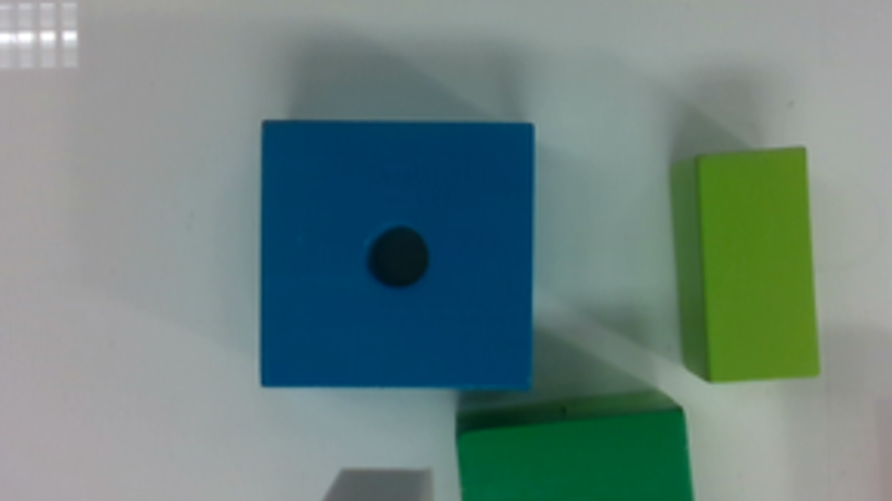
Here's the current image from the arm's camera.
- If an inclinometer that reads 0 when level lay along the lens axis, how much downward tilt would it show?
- ~88°
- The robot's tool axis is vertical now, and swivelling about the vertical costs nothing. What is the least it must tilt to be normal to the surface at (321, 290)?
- ~1°
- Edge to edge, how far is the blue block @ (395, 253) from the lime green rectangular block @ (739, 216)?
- ~1.6 in
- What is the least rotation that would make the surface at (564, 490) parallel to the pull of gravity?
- ~87°
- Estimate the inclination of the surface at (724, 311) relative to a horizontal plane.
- ~1°
